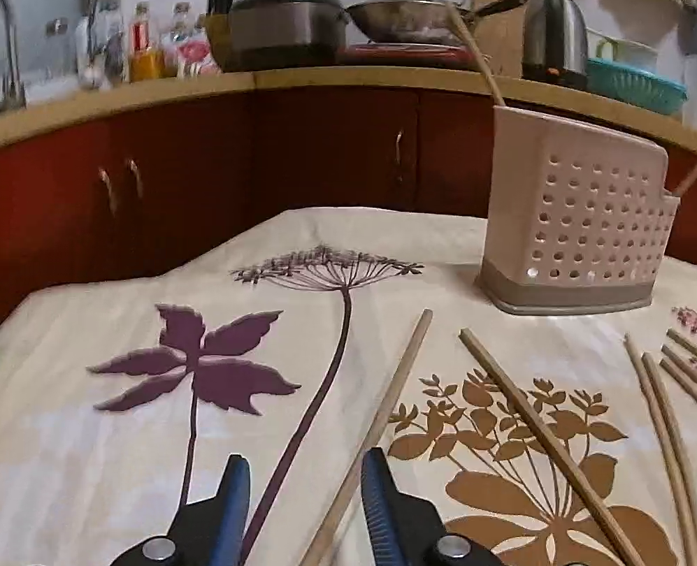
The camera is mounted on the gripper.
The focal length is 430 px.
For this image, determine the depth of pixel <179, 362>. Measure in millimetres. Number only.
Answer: 246
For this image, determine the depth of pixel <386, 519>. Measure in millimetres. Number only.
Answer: 85
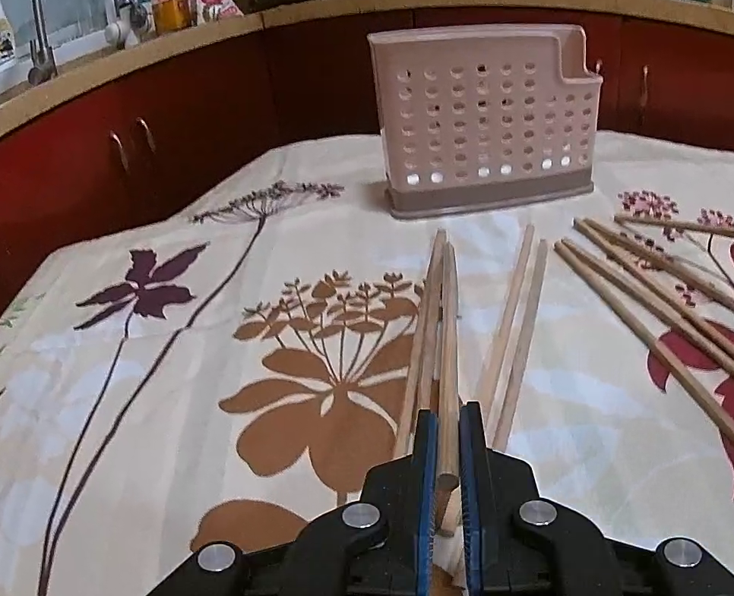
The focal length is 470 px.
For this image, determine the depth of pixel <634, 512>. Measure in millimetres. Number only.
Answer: 155
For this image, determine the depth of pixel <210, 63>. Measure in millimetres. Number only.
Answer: 798
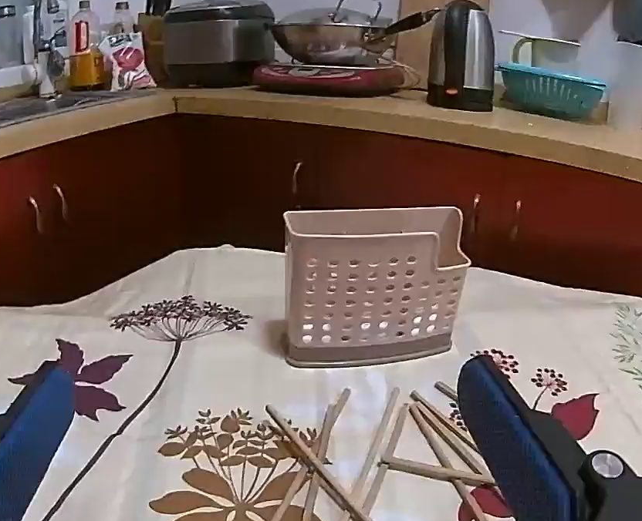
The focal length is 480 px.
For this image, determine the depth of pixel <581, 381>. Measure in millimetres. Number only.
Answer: 459
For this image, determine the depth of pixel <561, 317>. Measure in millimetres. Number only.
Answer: 576
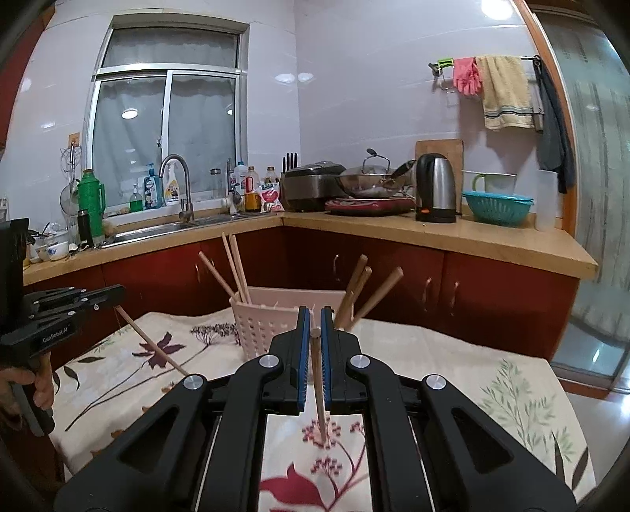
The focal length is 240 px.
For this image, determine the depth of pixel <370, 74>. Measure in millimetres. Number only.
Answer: 1131
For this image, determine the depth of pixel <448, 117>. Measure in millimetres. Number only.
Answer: 899
